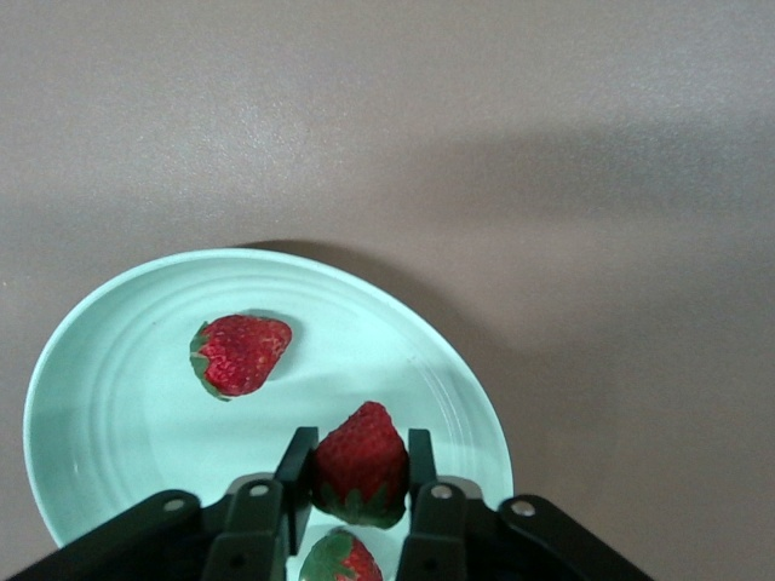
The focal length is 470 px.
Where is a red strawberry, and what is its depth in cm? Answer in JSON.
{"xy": [237, 347], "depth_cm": 17.0}
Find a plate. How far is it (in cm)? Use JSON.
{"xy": [125, 426], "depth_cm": 20.9}
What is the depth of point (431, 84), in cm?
16.4
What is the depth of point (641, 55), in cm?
15.6
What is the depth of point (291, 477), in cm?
12.7
